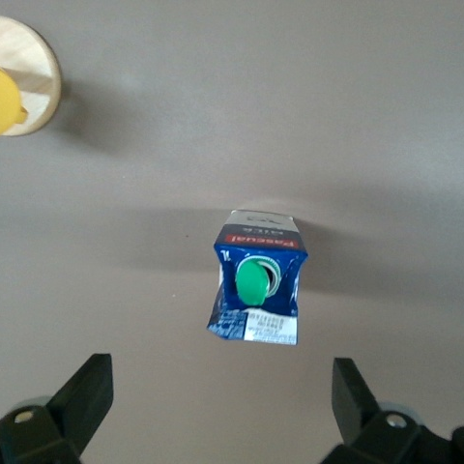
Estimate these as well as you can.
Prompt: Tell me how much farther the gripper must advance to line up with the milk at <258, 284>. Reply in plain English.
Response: Measured along the approach axis, the fingertips are short of the milk at <258, 284> by 105 mm.

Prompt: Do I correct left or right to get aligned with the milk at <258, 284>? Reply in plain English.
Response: With the gripper as reference, the milk at <258, 284> sits to the right.

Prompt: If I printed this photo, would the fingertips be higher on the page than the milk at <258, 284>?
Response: No.

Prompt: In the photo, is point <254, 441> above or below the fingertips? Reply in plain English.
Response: In the photo, point <254, 441> is below the fingertips.

